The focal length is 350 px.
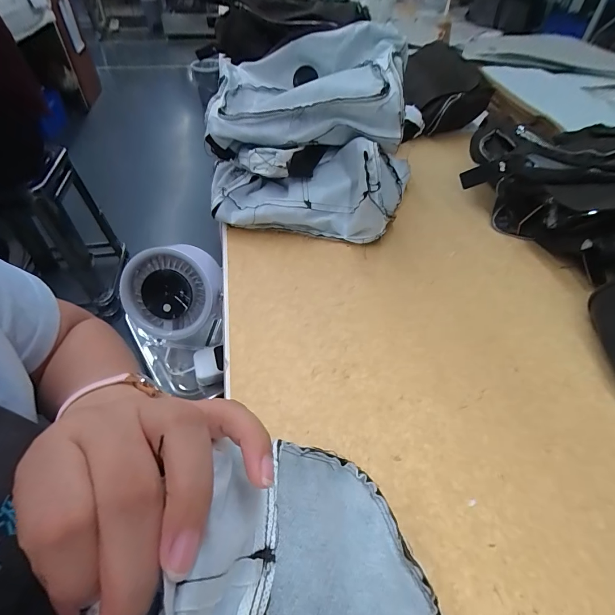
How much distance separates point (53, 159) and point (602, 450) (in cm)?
154.1

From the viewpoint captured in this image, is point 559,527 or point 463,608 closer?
point 463,608

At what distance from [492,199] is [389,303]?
0.973ft

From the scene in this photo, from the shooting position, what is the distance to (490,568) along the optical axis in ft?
0.79

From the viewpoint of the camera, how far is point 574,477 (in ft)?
0.94

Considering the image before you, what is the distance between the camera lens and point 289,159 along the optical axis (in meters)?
0.44

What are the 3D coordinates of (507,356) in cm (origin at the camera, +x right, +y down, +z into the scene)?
(21.2, 5.2, 37.0)

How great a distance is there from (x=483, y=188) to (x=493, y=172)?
7.5 centimetres

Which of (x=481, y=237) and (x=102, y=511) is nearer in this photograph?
(x=102, y=511)

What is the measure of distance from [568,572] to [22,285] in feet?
1.49

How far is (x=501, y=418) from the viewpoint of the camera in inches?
12.58

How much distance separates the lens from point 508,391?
0.34m

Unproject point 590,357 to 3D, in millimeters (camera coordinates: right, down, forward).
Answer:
(300, 53, 370)

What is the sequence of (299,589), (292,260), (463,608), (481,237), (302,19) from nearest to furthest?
(299,589)
(463,608)
(292,260)
(481,237)
(302,19)

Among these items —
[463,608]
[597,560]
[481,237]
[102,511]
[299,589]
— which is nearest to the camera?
[102,511]

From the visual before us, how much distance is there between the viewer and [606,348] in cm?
37.1

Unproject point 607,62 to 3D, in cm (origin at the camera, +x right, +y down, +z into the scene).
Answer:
(108.5, -88.8, 126.2)

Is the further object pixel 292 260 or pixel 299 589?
pixel 292 260

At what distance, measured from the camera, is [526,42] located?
1222mm

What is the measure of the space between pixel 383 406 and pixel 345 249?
0.757 feet

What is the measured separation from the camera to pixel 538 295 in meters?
0.43

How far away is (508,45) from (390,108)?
46.07 inches

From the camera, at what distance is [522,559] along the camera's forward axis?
9.72 inches
